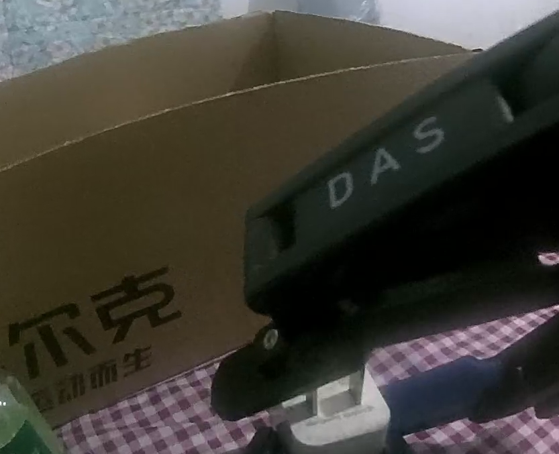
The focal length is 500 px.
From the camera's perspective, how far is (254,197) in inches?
7.00

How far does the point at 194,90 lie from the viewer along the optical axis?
373 millimetres

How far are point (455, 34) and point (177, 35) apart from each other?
1852 millimetres

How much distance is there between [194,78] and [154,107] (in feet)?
0.121

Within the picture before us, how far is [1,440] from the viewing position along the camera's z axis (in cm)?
11.6

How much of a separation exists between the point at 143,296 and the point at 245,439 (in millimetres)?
64

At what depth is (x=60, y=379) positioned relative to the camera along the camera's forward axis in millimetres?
169

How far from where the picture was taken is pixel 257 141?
0.168 metres

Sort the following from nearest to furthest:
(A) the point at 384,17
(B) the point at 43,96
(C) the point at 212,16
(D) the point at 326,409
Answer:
(D) the point at 326,409 → (B) the point at 43,96 → (C) the point at 212,16 → (A) the point at 384,17

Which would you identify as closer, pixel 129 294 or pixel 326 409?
pixel 326 409

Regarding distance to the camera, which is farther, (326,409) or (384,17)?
(384,17)

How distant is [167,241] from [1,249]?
57 mm

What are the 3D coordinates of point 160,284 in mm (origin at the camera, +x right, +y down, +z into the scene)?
(-43, 20, 175)

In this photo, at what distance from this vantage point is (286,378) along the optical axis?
0.310 feet

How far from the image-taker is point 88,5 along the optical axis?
1.252 metres

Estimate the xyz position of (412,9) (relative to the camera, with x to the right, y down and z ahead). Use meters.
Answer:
(0.480, -0.861, 1.748)

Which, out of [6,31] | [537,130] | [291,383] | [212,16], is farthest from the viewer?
[212,16]

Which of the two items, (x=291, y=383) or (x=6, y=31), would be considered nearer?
(x=291, y=383)

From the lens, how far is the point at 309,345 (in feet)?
0.290

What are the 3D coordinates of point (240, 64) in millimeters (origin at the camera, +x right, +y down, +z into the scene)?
(-32, -129, 377)

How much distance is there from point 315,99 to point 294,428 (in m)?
0.111

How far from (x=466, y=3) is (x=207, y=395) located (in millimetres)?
2105

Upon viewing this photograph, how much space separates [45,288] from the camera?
15.3 centimetres
